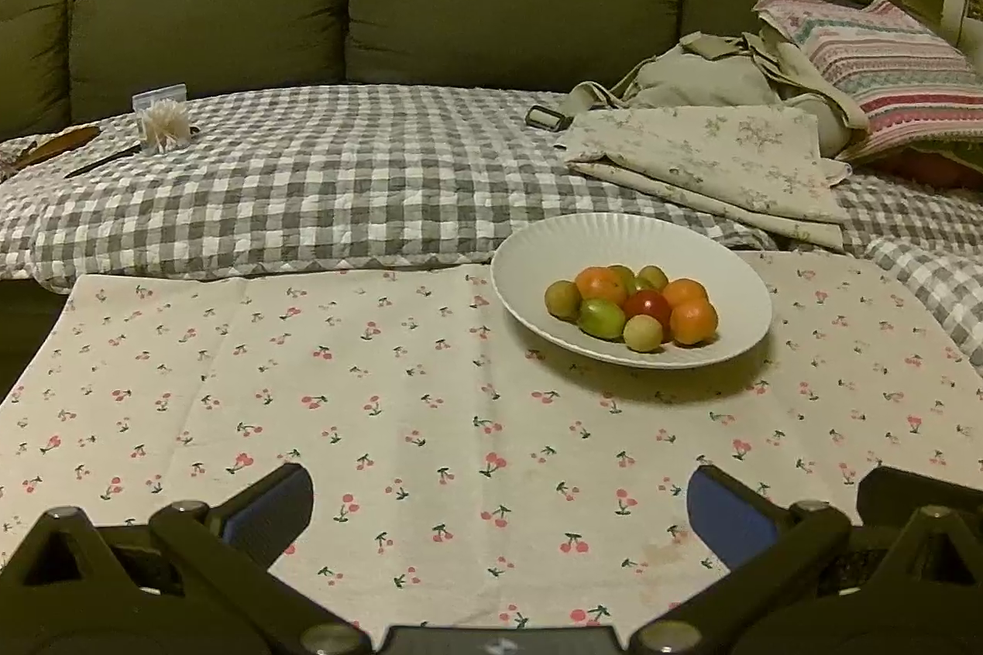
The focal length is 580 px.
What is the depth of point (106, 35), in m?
0.787
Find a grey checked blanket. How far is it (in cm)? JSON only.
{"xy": [353, 186], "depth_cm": 49.5}
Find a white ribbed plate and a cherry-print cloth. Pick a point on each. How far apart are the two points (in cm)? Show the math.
White ribbed plate: at (744, 294), depth ≈ 42.0 cm
Cherry-print cloth: at (353, 402), depth ≈ 36.1 cm
Offset across the image ≈ 29.4 cm
Depth offset = 42.0 − 36.1 = 5.9 cm
Straight-line distance = √(offset across the image² + depth offset²) = √(29.4² + 5.9²) = 30.0 cm
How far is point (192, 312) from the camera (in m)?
0.433
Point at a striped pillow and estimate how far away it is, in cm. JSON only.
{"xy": [888, 70], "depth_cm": 58.5}
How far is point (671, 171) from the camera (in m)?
0.527
